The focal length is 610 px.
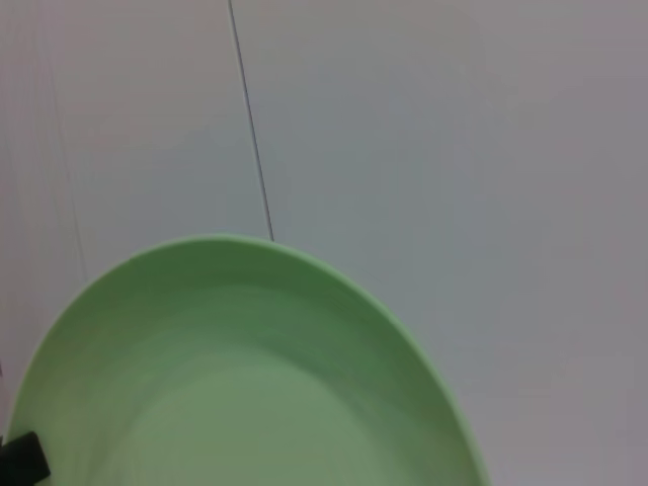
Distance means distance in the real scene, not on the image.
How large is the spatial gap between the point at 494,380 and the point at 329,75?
26.2 centimetres

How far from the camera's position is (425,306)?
45.8cm

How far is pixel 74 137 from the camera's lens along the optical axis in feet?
2.289

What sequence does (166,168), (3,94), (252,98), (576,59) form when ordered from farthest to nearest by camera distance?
1. (3,94)
2. (166,168)
3. (252,98)
4. (576,59)

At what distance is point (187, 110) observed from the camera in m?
0.599

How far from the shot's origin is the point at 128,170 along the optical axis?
2.147ft

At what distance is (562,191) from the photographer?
39.8cm

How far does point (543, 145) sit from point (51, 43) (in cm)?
57.3

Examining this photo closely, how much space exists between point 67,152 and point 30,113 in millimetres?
83

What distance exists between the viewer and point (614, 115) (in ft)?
1.232

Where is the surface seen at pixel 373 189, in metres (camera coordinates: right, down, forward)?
(0.033, -0.042, 0.474)

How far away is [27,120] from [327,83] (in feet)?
1.454

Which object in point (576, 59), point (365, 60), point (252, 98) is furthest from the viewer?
point (252, 98)

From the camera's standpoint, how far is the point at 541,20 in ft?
1.285

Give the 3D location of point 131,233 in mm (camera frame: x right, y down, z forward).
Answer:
(-214, -12, 661)

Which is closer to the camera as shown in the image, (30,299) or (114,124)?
(114,124)

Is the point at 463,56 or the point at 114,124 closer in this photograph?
the point at 463,56

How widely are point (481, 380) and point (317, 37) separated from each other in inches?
11.42

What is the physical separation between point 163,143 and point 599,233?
421mm

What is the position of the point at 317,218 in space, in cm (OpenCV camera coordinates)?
(-1.1, -2.2, 50.6)

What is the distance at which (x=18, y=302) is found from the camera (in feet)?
2.602

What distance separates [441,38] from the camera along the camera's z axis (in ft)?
1.414
